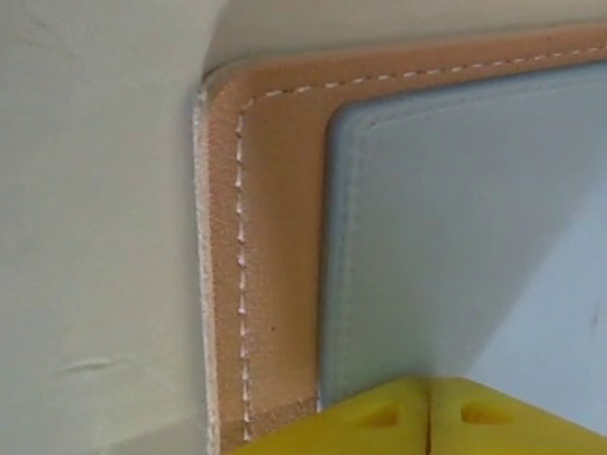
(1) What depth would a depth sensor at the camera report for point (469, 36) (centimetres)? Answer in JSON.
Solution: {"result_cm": 7.6}
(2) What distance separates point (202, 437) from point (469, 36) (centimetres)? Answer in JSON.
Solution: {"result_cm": 5.6}
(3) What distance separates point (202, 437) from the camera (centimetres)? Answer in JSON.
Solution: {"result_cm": 9.1}
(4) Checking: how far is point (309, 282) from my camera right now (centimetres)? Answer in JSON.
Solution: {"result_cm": 7.8}
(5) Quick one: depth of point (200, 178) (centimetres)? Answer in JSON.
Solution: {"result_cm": 7.1}
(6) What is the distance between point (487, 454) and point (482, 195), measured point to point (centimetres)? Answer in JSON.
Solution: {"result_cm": 2.7}
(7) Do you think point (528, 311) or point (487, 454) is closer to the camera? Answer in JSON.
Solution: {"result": "point (487, 454)"}
